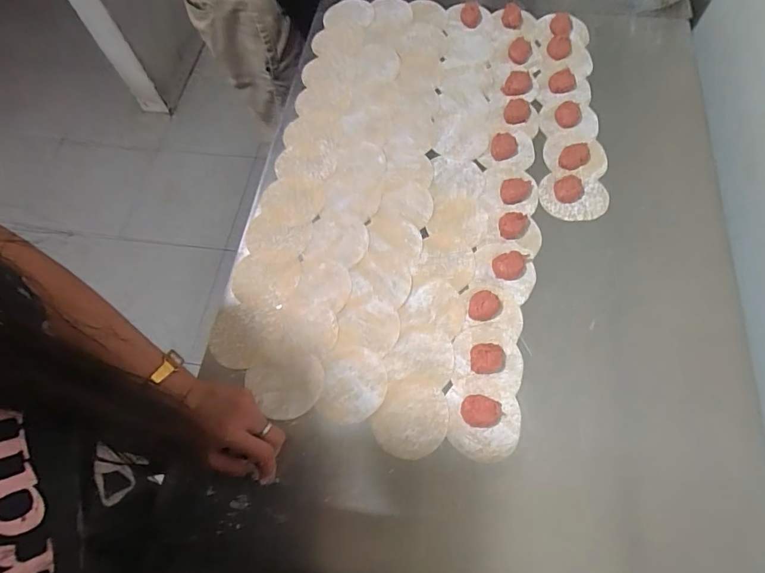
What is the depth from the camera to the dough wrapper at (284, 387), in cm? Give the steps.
Edges: (244, 385), (323, 385)
Physical size parallel to the image plane ≈ 8.8 cm
Size in the image = 323 − 244 = 79 px
Focal length ≈ 440 px
Distance = focal length × physical size ÷ size in the image = 440 × 8.8 ÷ 79 = 49.0 cm
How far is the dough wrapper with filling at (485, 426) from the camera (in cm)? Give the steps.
Edges: (481, 385), (481, 462)
Physical size parallel to the image plane ≈ 8.1 cm
Size in the image = 462 − 385 = 77 px
Distance = focal length × physical size ÷ size in the image = 440 × 8.1 ÷ 77 = 46.3 cm
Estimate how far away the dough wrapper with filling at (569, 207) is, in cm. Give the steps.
Edges: (538, 196), (610, 200)
Physical size parallel to the image plane ≈ 9.3 cm
Size in the image = √((610 − 538)² + (200 − 196)²) = 72 px
Distance = focal length × physical size ÷ size in the image = 440 × 9.3 ÷ 72 = 56.8 cm
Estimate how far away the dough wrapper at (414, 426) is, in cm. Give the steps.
Edges: (369, 420), (448, 420)
Physical size parallel to the image plane ≈ 8.4 cm
Size in the image = 448 − 369 = 79 px
Distance = focal length × physical size ÷ size in the image = 440 × 8.4 ÷ 79 = 46.8 cm
